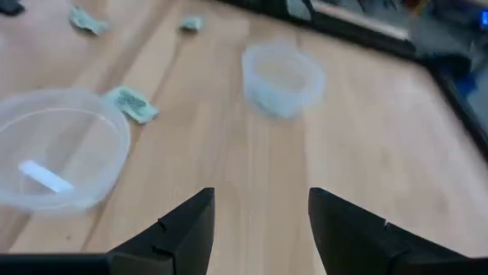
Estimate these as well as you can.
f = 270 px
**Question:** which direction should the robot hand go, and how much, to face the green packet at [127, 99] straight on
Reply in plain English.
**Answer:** 13.2 centimetres to the left and 0.4 centimetres up to line up with the green packet at [127, 99].

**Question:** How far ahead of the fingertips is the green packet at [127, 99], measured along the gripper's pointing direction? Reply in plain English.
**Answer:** Roughly 21.1 centimetres ahead of the tips.

